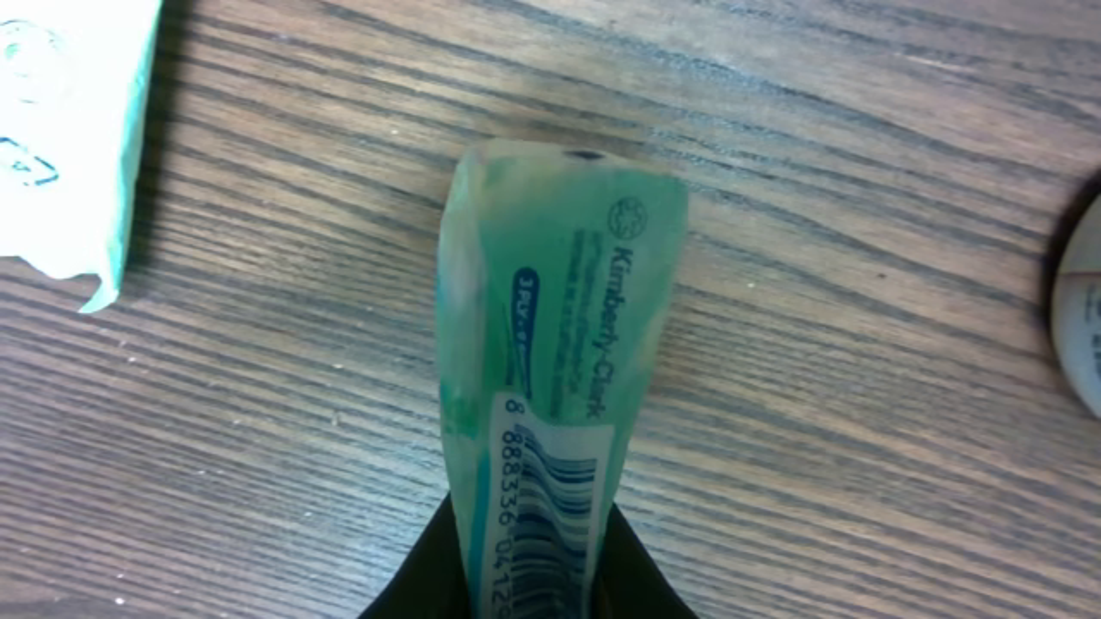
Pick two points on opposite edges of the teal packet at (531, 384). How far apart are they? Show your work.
Real span ≈ 2.5 cm
Endpoints: (438, 364), (639, 407)
Apparent span = sqrt((639 - 438)^2 + (407 - 364)^2) = 206 px
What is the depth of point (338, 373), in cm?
12.1
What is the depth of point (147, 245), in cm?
11.8
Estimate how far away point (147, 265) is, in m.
0.12
